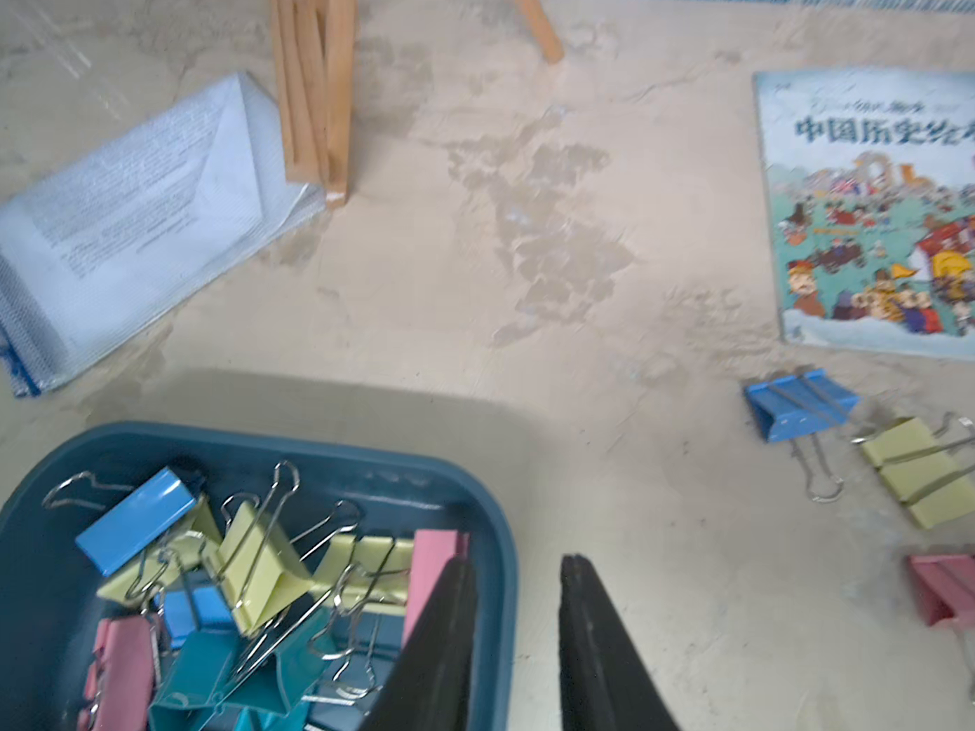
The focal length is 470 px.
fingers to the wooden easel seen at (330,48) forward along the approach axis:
25.8 cm
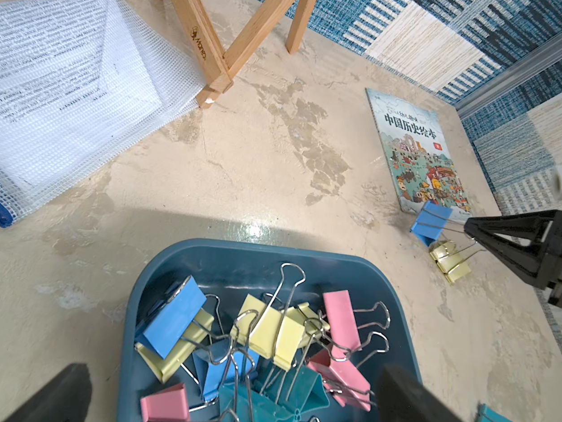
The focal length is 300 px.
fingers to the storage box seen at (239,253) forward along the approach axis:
11.9 cm
